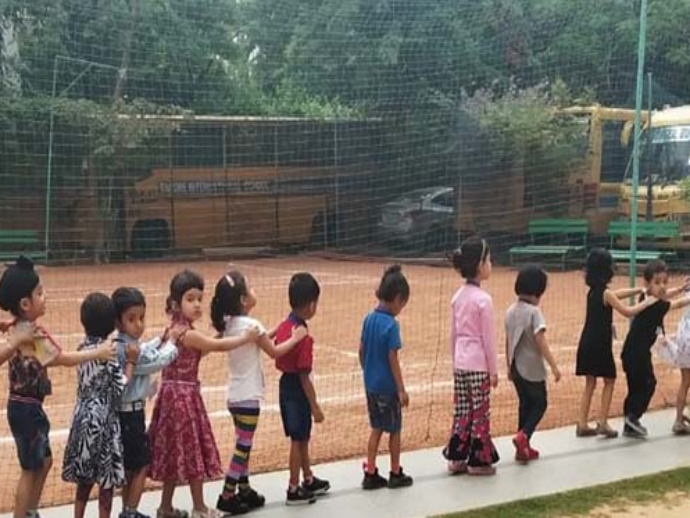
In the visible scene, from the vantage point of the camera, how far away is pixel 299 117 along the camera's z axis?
11465 millimetres

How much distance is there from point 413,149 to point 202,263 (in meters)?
4.21

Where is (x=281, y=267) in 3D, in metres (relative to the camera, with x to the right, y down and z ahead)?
(-1.06, 0.14, 16.56)

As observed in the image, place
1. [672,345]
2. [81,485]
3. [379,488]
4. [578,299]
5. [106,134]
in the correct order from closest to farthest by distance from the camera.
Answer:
[81,485] < [379,488] < [672,345] < [106,134] < [578,299]

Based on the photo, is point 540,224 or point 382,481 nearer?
point 382,481

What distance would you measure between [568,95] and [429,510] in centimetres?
1234

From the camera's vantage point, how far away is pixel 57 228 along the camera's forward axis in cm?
1076

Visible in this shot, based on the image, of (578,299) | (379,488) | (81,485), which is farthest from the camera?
(578,299)

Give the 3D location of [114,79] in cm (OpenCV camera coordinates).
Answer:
(-221, -171, 958)

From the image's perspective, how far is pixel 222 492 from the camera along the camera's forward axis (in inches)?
179

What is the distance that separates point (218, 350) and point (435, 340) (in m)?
6.00

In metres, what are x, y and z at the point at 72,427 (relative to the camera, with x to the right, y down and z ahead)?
(-1.09, 0.68, 4.00)

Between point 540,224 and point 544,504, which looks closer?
point 544,504

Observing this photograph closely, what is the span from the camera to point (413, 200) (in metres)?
13.6

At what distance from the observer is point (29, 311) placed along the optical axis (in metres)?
3.90

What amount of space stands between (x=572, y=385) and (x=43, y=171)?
19.6 feet

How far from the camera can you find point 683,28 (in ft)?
59.1

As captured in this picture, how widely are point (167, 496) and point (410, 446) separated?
5.99 ft

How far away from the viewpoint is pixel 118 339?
4.10 m

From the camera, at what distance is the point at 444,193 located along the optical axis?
577 inches

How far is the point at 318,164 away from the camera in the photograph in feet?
41.4

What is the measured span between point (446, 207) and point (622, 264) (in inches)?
116
